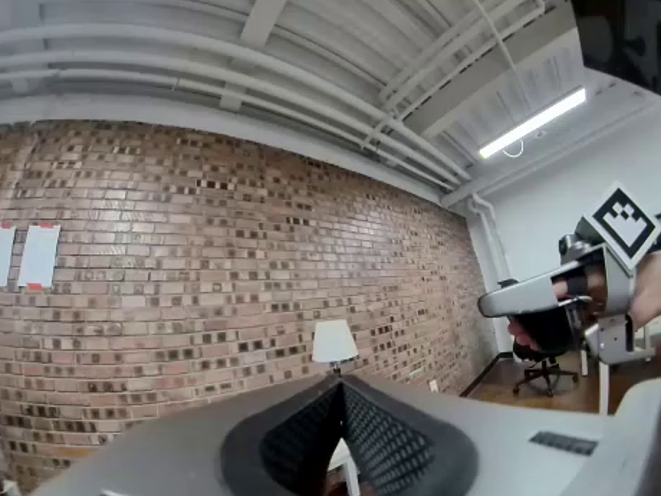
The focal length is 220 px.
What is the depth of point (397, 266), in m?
1.738
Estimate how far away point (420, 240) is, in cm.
205.8
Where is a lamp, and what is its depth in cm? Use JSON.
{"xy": [335, 344], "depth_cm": 88.8}
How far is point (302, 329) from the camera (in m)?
1.148
